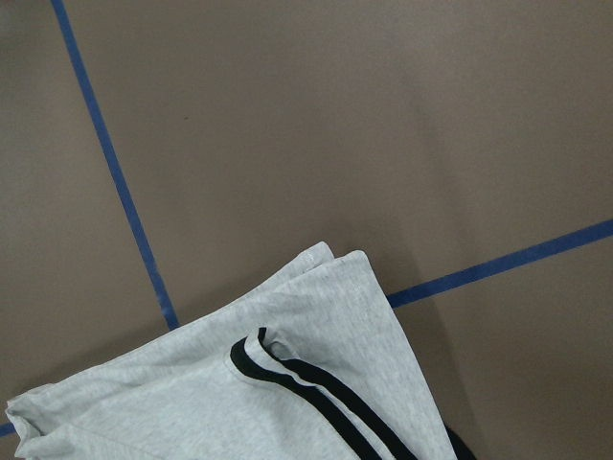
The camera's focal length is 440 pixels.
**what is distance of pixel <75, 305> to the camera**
0.372 metres

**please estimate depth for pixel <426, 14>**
0.302 metres

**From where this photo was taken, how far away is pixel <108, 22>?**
0.359 metres

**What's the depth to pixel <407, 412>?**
0.299 metres

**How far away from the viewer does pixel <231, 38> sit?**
0.335 metres

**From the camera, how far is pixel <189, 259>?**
0.347 metres

